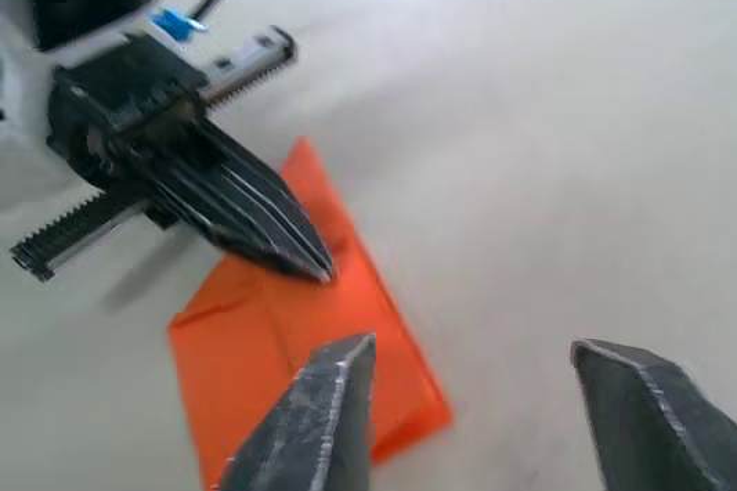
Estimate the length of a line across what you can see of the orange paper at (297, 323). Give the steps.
True size ≈ 7.7 cm
Edges: (179, 386), (381, 279)
Size in the image = sqrt((381 - 179)^2 + (386 - 279)^2) = 229 px
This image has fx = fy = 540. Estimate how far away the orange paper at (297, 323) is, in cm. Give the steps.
Depth = focal length * true size / size in the image = 540 * 7.7 / 229 = 18.2 cm
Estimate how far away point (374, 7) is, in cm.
29.6
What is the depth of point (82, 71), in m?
0.171
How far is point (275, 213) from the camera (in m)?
0.182
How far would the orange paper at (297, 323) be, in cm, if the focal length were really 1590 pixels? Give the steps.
Depth = focal length * true size / size in the image = 1590 * 7.7 / 229 = 53.5 cm
